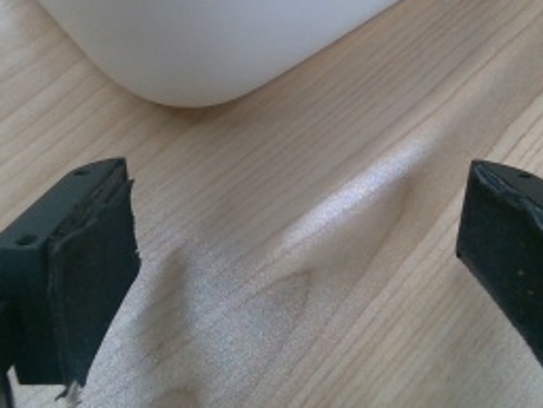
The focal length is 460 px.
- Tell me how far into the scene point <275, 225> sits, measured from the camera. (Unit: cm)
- ~12.6 cm.
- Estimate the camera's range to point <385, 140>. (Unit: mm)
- ~137 mm.
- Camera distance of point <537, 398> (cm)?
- ~10.8 cm.
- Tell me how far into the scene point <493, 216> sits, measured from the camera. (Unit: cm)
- ~8.9 cm.
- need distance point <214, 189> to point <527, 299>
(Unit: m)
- ~0.081 m.
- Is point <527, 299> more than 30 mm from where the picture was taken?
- Yes.
